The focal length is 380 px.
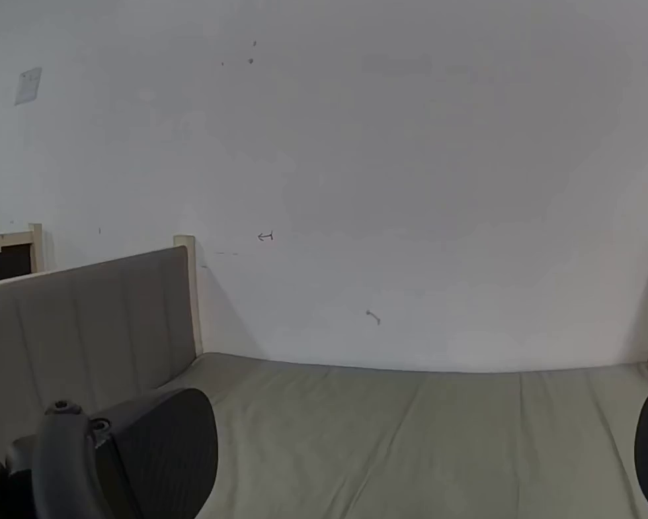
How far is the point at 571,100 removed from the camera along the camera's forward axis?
84.9 cm

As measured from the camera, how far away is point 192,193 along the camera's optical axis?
1184 mm

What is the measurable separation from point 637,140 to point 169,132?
4.948ft

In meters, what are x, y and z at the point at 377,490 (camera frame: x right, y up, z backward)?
(0.071, -0.416, -0.599)

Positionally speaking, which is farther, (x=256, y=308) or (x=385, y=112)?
(x=256, y=308)

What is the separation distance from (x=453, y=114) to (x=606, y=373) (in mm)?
915

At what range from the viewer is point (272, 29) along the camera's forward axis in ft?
3.410

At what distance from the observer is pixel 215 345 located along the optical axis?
124.8 cm

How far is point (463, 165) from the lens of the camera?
3.177ft

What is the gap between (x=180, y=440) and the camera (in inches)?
3.20

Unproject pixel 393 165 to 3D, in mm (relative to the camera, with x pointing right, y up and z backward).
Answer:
(191, 262, -1017)

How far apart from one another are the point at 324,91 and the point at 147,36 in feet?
2.466

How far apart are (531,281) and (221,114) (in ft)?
3.523

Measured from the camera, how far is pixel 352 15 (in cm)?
97.4

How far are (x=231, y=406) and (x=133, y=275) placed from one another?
40.5cm

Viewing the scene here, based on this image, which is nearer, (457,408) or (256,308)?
(457,408)

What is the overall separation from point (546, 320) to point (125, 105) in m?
1.593

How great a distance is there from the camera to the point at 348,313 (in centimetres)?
111.6

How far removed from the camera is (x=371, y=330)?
43.58 inches

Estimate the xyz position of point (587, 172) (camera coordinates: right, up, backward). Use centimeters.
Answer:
(74.9, 24.4, -87.2)

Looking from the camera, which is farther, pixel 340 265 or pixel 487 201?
pixel 340 265
